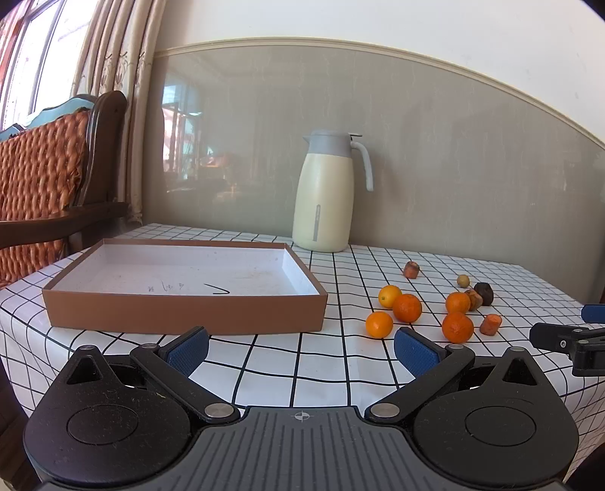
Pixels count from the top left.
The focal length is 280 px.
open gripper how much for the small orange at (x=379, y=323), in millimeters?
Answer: 31 millimeters
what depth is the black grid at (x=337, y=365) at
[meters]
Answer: 0.257 meters
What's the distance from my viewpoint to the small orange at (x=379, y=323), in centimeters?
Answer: 30.2 centimeters
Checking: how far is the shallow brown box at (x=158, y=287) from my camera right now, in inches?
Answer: 14.3 inches
